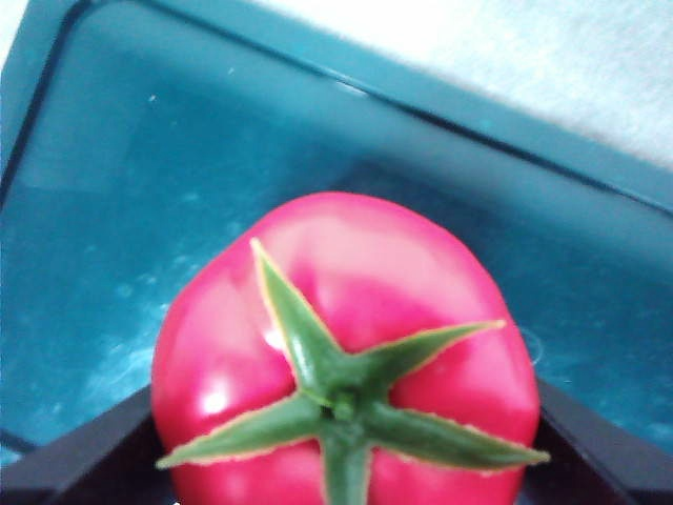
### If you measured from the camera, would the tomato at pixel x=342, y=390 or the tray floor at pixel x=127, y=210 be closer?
The tomato is nearer the lens.

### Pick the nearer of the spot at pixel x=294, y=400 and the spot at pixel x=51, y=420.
That's the spot at pixel x=294, y=400.

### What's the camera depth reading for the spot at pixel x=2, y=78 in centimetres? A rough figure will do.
Estimated at 14 centimetres.

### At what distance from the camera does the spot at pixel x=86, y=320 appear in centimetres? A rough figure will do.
14 centimetres, roughly.

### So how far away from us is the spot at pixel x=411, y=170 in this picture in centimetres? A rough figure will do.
It's roughly 13 centimetres from the lens.

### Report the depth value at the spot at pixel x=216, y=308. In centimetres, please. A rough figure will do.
Its depth is about 8 centimetres.

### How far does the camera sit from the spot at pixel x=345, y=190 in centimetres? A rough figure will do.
The spot at pixel x=345, y=190 sits about 13 centimetres away.

